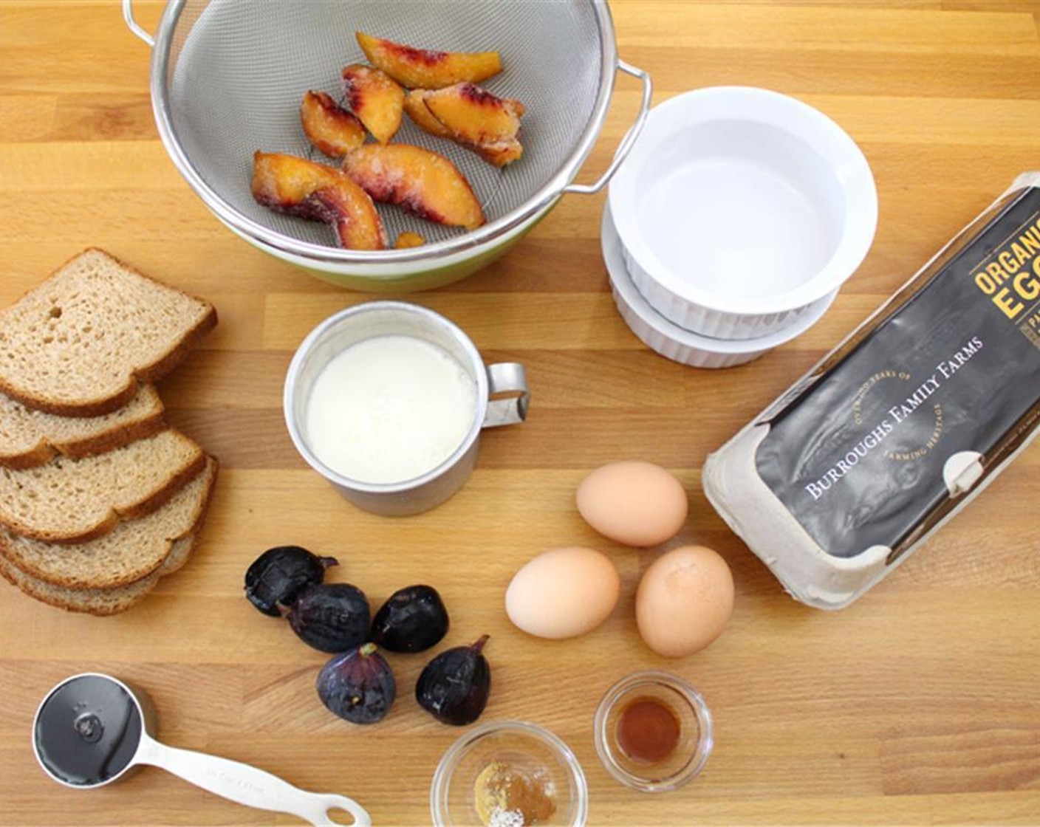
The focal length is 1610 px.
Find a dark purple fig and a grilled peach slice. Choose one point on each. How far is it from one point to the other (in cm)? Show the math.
Dark purple fig: at (283, 577), depth ≈ 73.5 cm
Grilled peach slice: at (428, 63), depth ≈ 77.1 cm
Offset across the image ≈ 25.0 cm
Depth offset = 77.1 − 73.5 = 3.6 cm
Total distance = √(offset across the image² + depth offset²) = √(25.0² + 3.6²) = 25.3 cm
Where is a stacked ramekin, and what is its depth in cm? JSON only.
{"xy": [736, 224], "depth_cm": 77.6}
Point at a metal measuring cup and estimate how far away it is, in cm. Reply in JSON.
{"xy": [428, 328], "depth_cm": 73.9}
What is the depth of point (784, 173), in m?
0.778
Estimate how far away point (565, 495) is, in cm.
77.3
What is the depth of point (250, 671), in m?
0.748
